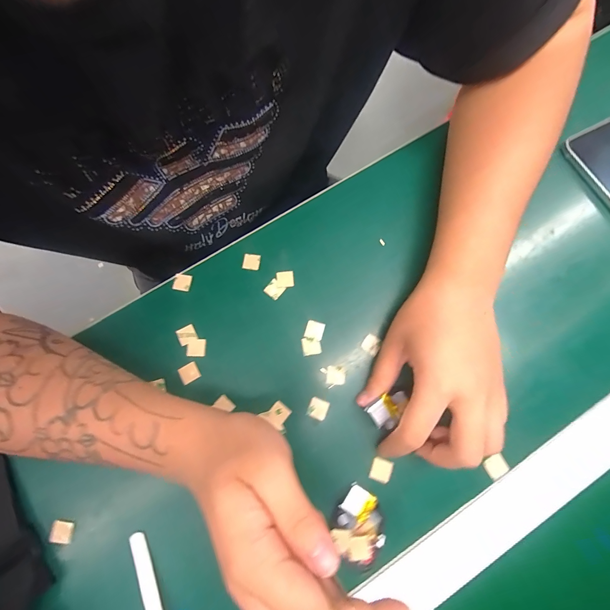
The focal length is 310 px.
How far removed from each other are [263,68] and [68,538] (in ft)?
1.209

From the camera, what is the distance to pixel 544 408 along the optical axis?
0.884 feet

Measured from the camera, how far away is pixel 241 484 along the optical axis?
164 mm

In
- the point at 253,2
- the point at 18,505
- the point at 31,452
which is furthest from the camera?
the point at 18,505

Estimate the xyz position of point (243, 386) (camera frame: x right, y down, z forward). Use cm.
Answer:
(-5.3, 7.1, 27.1)

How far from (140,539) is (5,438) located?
0.123 m

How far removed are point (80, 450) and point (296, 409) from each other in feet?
0.504

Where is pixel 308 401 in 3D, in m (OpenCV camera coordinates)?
(0.003, 0.083, 0.268)

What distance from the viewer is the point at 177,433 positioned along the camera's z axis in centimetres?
19.9

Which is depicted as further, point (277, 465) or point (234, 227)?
point (234, 227)

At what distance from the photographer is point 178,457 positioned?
194 mm

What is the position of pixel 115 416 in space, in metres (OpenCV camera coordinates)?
(-0.123, 0.072, 0.203)

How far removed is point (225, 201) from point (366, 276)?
0.485ft

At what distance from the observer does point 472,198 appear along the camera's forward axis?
0.822 ft

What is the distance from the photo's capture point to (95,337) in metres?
0.269

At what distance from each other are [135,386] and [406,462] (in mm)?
219

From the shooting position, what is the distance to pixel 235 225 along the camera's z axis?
30.5 centimetres

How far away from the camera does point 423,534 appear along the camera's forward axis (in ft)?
0.802

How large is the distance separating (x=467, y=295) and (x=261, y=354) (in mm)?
176

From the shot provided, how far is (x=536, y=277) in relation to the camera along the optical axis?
0.293 m

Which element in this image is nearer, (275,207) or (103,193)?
(103,193)

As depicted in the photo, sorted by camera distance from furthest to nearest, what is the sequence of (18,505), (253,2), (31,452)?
(18,505)
(31,452)
(253,2)

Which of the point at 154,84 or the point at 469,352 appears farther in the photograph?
the point at 469,352
